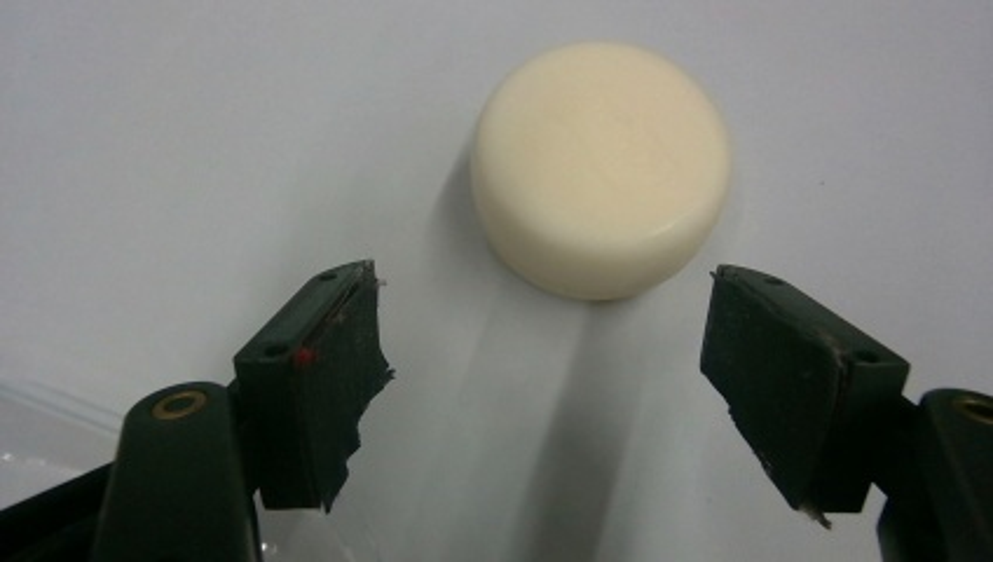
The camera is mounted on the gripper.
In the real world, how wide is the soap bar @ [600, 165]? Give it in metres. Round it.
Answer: Something like 0.06 m.
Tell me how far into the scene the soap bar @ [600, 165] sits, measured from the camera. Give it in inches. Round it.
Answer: Looks like 5 in.
